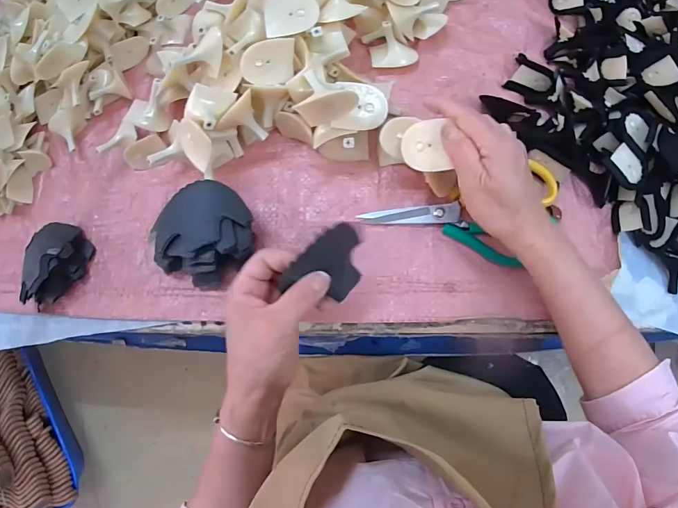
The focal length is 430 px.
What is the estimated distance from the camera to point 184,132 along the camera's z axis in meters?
0.370

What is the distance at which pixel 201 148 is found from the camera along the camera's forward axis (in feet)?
1.177

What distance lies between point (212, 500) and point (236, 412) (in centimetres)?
9.8

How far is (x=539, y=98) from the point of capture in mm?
397

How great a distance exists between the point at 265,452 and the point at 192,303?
16.3 cm

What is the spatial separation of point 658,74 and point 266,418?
0.490 metres

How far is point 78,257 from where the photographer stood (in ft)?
1.337

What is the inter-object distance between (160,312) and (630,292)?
0.487 m

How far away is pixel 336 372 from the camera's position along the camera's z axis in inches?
18.09

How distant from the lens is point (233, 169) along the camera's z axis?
41.7 centimetres

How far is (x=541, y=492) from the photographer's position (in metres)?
0.206

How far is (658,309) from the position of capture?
0.364m

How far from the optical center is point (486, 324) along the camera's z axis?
0.384 metres

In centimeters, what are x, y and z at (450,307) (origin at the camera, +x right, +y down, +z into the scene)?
(10.4, 4.9, 38.5)

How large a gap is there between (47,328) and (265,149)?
314 millimetres

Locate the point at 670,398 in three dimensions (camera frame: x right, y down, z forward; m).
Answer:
(0.273, 0.114, 0.260)

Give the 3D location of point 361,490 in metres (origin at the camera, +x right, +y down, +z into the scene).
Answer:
(0.010, 0.144, 0.234)
